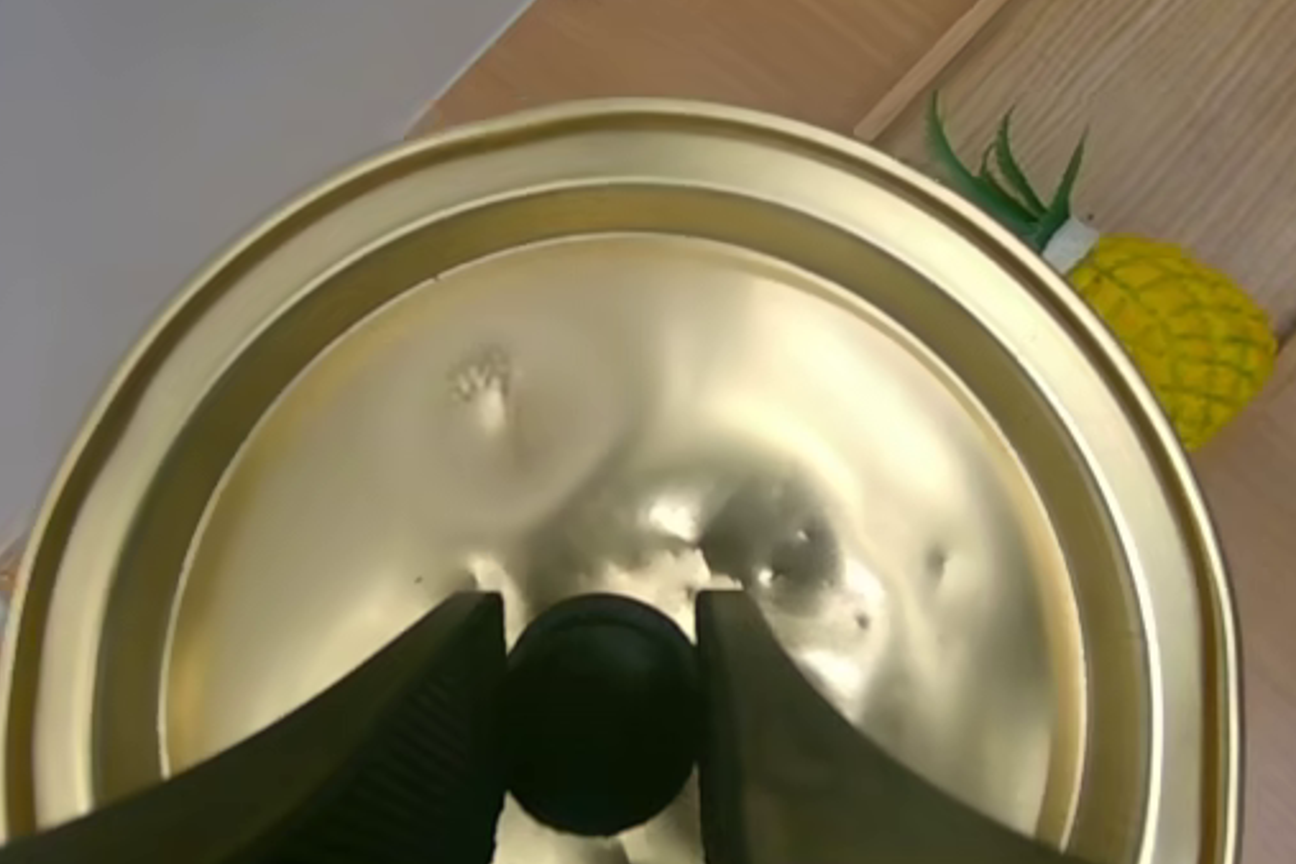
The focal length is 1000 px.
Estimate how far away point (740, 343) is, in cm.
14.7
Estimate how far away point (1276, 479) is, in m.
0.32
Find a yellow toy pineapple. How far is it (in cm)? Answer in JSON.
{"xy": [1197, 336], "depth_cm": 27.1}
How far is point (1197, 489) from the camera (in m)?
0.13
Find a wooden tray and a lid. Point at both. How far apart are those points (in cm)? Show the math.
Wooden tray: at (1261, 14), depth: about 34.7 cm
Lid: at (653, 348), depth: about 14.7 cm
Difference in the image plane: about 23.9 cm
Depth difference = 34.7 - 14.7 = 20.0 cm
Distance = sqrt(difference in the image plane^2 + depth difference^2) = sqrt(23.9^2 + 20.0^2) = 31.2 cm
